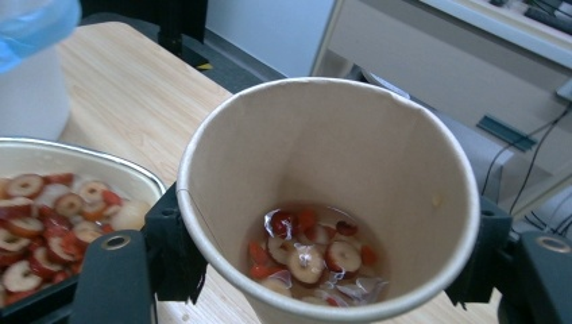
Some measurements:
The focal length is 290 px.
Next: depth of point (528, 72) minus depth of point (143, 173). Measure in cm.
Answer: Seen from the camera, point (528, 72) lies further off than point (143, 173) by about 87.0 centimeters.
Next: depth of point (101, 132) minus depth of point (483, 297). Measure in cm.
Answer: Seen from the camera, point (101, 132) lies further off than point (483, 297) by about 30.2 centimeters.
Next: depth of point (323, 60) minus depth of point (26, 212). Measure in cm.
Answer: Seen from the camera, point (323, 60) lies further off than point (26, 212) by about 138.3 centimeters.
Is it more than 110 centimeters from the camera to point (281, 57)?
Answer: Yes
